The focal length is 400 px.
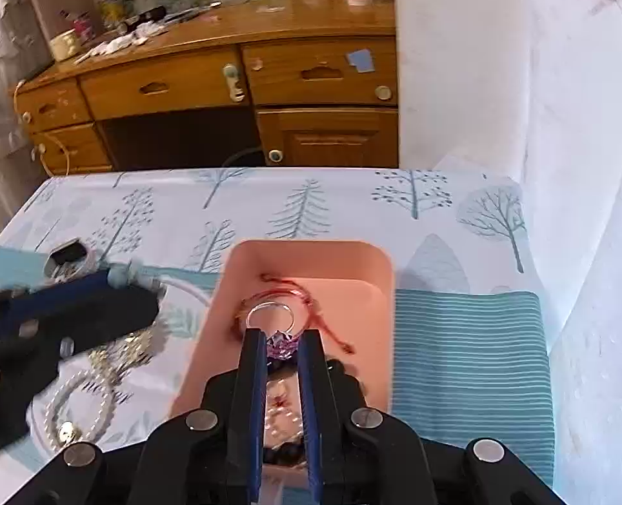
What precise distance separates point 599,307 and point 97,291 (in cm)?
25.5

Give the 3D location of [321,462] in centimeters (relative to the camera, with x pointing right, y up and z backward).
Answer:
(0.3, -4.1, -7.0)

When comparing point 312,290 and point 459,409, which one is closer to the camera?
point 459,409

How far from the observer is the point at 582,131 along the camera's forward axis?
0.689 feet

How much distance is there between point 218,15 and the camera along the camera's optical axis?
1015 millimetres

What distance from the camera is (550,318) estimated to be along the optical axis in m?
0.28

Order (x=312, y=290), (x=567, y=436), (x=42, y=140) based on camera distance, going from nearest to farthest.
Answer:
(x=567, y=436), (x=312, y=290), (x=42, y=140)

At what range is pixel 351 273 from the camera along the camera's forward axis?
0.35 m

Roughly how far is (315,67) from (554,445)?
82.4 cm

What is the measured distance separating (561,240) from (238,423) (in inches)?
11.22

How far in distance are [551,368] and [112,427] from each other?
35.1 cm

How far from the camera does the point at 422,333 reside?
1.027 feet

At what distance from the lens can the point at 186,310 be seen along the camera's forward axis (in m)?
0.35

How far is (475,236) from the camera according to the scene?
0.38 m

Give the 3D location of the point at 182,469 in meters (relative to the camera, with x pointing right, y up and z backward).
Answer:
(-0.022, -0.039, -0.061)

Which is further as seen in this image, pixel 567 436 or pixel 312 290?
pixel 312 290

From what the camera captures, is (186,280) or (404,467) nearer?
(404,467)

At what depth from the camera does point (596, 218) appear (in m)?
0.20

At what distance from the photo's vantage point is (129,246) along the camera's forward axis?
0.42 m

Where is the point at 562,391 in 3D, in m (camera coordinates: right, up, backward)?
(0.181, -0.098, -0.230)

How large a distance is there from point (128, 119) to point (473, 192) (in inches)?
42.79

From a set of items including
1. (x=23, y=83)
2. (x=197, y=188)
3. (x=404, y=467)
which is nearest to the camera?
(x=404, y=467)

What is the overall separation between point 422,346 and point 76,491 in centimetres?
28.6
